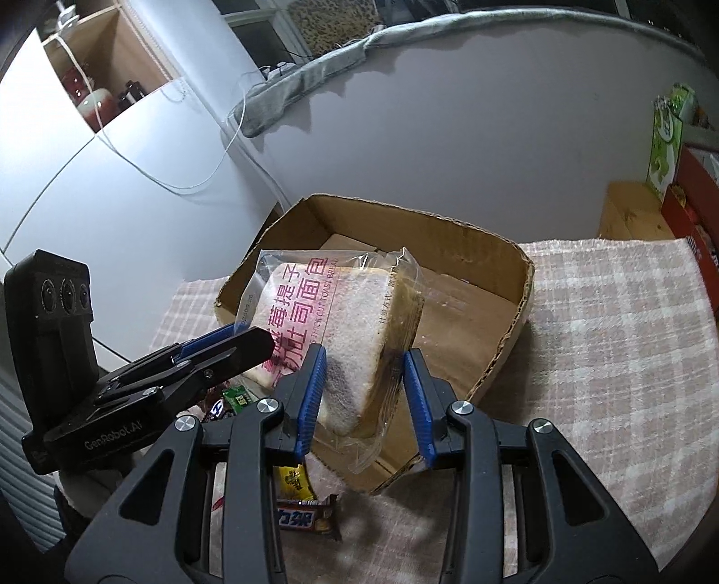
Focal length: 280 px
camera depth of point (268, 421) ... 2.7 inches
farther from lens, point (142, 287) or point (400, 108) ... point (400, 108)
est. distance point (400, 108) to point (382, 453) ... 24.1 inches
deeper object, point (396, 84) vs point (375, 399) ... point (396, 84)
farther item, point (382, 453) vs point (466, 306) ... point (466, 306)
